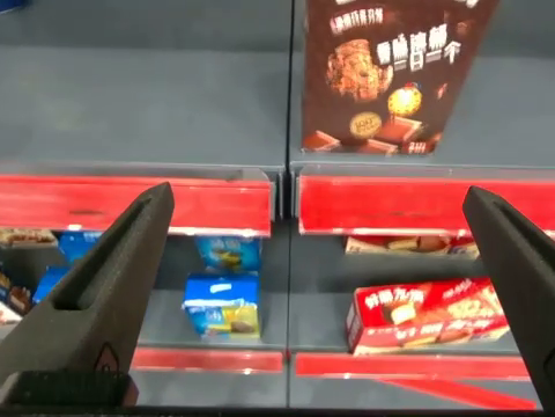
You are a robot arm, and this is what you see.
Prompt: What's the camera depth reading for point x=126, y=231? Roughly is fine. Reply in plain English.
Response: 100mm, roughly.

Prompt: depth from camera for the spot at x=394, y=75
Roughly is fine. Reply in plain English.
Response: Somewhere near 206mm.

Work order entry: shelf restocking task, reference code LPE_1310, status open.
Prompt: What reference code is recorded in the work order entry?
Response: LPE_1310

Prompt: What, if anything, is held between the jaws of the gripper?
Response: The gripper is not holding anything.

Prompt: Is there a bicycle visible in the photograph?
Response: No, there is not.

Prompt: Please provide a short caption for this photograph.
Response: A robotic gripper faces grey shelves with red edge strips, stocked with a few packaged goods.

